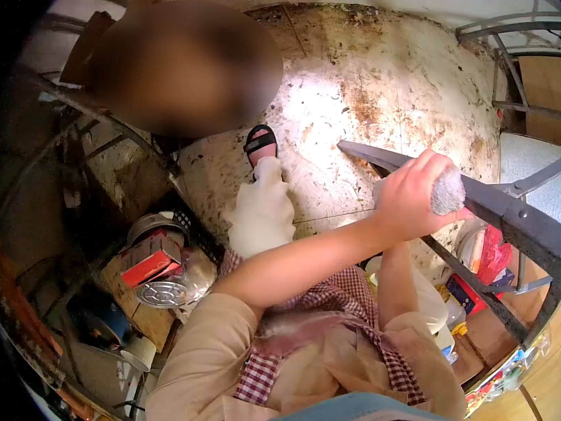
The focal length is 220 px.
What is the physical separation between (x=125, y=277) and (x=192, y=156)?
0.446 meters

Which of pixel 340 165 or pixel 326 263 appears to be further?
pixel 340 165

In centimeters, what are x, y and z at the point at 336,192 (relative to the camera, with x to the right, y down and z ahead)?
(19.9, -6.5, 74.2)

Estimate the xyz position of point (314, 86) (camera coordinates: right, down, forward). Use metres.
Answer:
(0.100, -0.401, 0.604)

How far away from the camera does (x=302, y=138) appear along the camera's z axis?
26.39 inches

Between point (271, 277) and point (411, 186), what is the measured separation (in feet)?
0.621

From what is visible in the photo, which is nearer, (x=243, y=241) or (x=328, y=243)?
(x=328, y=243)

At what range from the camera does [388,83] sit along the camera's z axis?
586mm

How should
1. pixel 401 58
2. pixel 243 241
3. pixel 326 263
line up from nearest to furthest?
pixel 326 263
pixel 243 241
pixel 401 58

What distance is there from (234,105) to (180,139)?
0.703 feet

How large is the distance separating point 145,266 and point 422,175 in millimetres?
648

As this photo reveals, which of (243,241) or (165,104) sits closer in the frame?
(243,241)

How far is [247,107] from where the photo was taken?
625mm

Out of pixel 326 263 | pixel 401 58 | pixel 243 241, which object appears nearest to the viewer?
pixel 326 263

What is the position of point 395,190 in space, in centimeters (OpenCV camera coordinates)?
(12.9, -2.3, 21.8)

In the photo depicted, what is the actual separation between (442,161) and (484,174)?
1.002 meters

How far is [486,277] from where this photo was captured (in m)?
0.671

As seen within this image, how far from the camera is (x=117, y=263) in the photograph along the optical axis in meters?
0.565

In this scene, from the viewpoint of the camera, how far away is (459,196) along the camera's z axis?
157 mm

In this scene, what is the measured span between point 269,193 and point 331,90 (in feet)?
1.507

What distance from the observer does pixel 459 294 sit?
2.743ft

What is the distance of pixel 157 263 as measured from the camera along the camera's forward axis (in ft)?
1.670

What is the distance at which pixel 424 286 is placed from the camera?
0.526 meters
